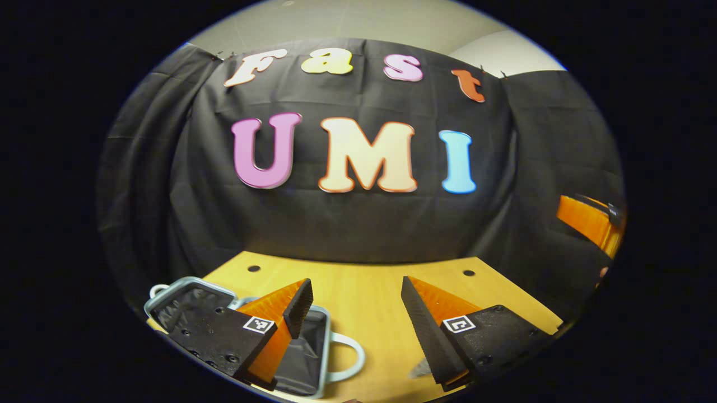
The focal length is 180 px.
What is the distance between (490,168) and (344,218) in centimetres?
65.2

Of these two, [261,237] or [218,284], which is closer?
[218,284]

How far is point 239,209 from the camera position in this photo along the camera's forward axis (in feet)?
2.110

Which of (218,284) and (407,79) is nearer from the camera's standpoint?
(218,284)

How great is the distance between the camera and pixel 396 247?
67.0 centimetres

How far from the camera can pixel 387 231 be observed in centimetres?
65.1

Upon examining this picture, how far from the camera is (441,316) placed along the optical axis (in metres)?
0.077

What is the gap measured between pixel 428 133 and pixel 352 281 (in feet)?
2.226

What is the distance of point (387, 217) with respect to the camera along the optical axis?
63.6 centimetres

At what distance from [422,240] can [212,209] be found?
3.119 ft

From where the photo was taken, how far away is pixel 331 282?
1.808 ft

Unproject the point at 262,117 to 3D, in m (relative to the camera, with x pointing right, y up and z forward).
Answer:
(-0.372, 0.387, 0.560)

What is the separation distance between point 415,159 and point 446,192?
0.606ft

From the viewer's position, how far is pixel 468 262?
2.155 feet

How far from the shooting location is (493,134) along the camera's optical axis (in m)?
0.573

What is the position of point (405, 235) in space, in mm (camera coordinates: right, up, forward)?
(185, -138, 657)

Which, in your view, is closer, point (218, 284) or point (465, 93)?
point (218, 284)
